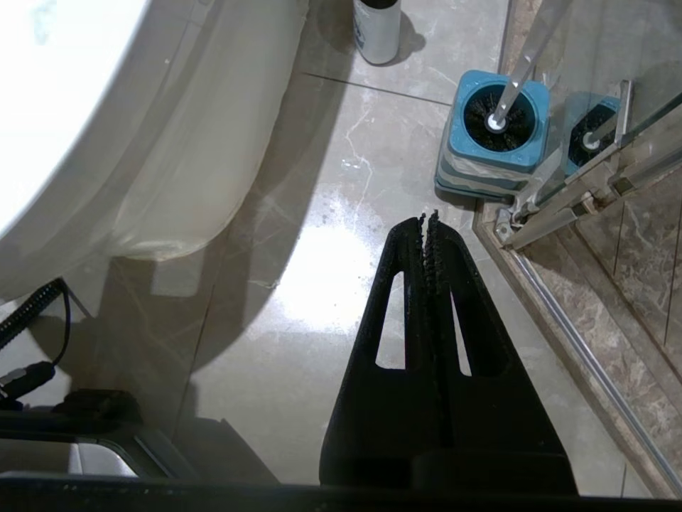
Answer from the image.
Prompt: Is it the case that the slim white plastic toilet brush at column 516, row 75 is closer to the camera than the point at column 223, row 419?
Response: yes

Prompt: Is the point at column 603, row 144 further away from the camera than the point at column 141, row 360?
Response: no

Prompt: distance from camera to the point at column 268, row 304? [cm]
Response: 61.0

Prompt: The point at column 334, row 63 further away than the point at column 543, row 295?
Response: yes

Prompt: From where this photo was taken, how far away is the point at column 135, row 353? [cm]
Response: 61.0

Prompt: Next, the distance between the slim white plastic toilet brush at column 516, row 75 and the point at column 603, row 144. [cm]
Response: 10.6

Prompt: In three-dimensional space, how far apart are the point at column 543, row 295 and the point at column 141, row 360? [cm]
Response: 51.5

